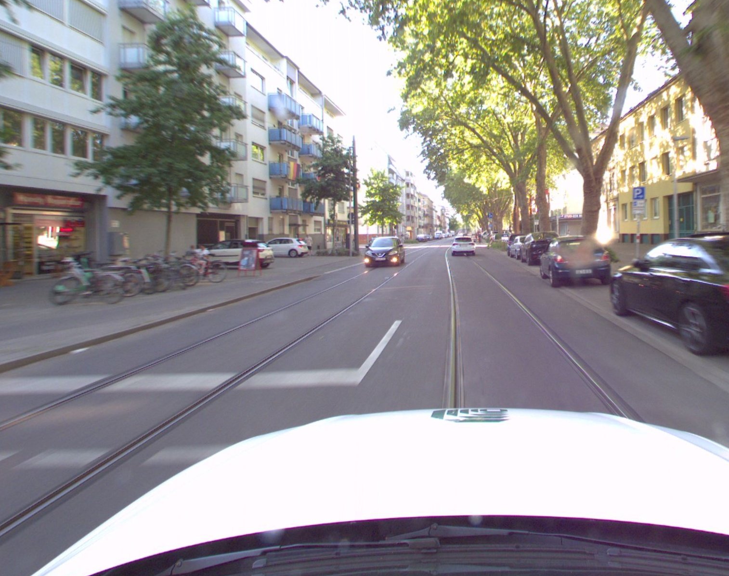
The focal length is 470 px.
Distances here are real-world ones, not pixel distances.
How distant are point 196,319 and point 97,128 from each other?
16367mm

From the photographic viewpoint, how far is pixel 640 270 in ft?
22.0

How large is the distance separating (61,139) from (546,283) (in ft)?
65.3

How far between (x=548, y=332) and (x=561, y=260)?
19.8ft

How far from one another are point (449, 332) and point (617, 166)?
46152 millimetres

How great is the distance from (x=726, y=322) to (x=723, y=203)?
15.3 ft

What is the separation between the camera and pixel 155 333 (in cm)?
908

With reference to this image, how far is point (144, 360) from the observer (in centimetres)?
707

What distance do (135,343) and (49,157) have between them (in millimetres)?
15959

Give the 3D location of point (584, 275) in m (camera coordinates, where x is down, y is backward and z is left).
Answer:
(-0.29, -11.96, -6.06)

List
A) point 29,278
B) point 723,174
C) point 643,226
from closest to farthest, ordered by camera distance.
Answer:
point 723,174 → point 29,278 → point 643,226

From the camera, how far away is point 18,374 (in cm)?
681

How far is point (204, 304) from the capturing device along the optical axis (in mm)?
12092

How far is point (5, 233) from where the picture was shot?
20.4m

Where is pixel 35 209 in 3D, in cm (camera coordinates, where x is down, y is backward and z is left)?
(-324, -2129, 1251)

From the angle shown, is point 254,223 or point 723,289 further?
point 254,223

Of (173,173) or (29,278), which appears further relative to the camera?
(29,278)

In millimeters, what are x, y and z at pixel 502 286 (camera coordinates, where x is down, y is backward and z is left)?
(-7, -13281, -4097)

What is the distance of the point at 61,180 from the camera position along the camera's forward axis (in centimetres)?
2121

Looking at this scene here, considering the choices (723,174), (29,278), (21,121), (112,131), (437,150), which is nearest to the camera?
(723,174)

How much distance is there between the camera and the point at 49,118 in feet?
66.5

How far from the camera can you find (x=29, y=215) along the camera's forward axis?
21.2 metres

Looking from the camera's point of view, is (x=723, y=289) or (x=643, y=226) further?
(x=643, y=226)
